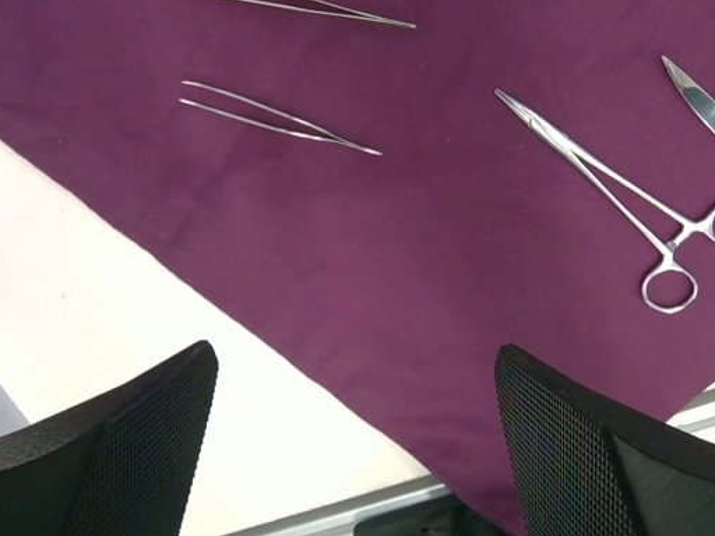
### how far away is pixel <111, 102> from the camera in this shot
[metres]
0.272 metres.

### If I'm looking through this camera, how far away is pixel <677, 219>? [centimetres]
28.4 centimetres.

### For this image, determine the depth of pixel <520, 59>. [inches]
10.2 inches.

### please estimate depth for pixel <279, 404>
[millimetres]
338 millimetres.

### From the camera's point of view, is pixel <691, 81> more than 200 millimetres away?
Yes.

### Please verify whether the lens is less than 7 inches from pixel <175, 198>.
No.

